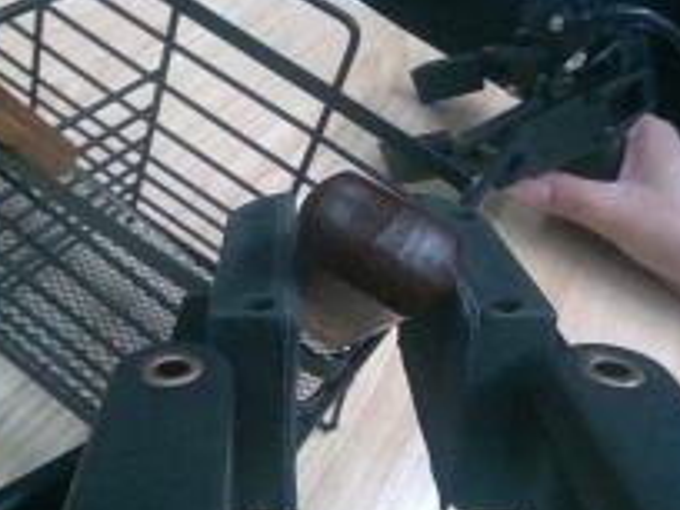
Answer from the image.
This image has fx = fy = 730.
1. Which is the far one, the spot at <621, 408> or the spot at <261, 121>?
The spot at <261, 121>
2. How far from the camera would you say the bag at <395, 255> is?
Not found
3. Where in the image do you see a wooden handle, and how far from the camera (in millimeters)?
<381, 251>, 85 mm
